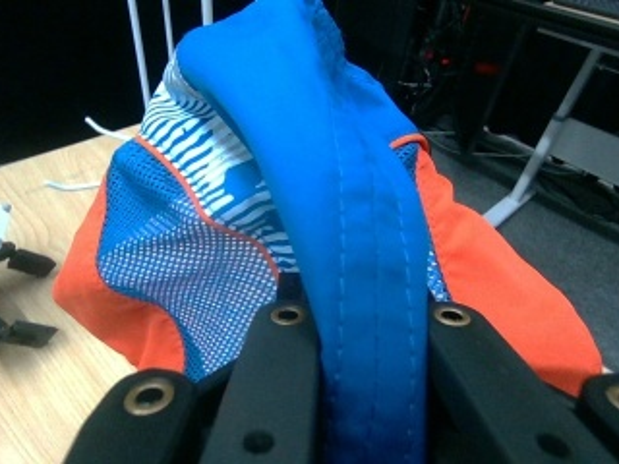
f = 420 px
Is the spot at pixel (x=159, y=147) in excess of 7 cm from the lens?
Yes
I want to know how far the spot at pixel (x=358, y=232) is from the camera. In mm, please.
75
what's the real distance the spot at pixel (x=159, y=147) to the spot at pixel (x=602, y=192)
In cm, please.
220.0
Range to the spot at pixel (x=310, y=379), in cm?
6.0
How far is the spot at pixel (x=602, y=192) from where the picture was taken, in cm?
186.9
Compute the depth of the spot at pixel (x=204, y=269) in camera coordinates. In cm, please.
12.9
